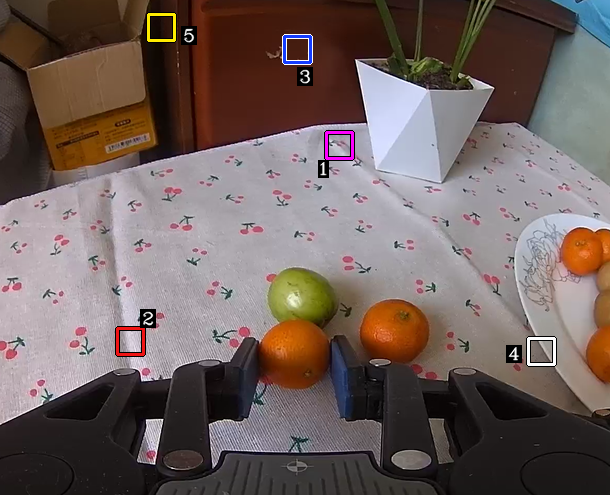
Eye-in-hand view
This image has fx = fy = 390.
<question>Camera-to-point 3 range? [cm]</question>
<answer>Roughly 28.1cm</answer>
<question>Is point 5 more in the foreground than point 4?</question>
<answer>No</answer>
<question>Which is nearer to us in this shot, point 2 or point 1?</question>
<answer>Point 2</answer>
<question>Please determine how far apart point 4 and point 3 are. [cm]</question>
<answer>Roughly 27.4cm</answer>
